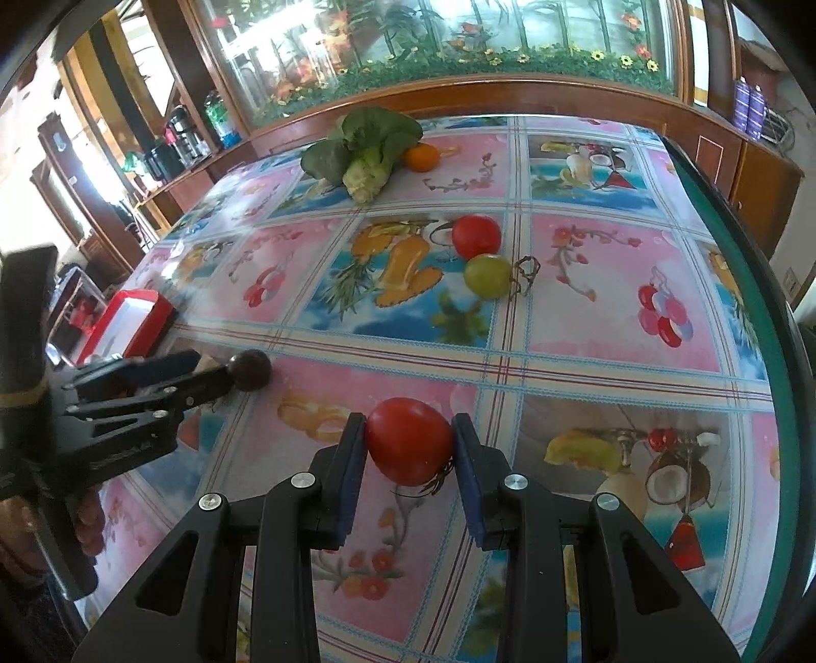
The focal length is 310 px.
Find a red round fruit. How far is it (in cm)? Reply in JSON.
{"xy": [409, 440], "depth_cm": 10.1}
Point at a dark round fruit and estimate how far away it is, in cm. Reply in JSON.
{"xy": [250, 366], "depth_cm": 16.7}
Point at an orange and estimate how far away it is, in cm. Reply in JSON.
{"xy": [423, 157], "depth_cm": 27.5}
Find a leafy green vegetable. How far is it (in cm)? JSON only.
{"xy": [358, 155], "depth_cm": 25.4}
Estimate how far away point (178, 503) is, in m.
0.141
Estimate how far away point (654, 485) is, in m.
0.094
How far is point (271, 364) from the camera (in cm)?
18.0
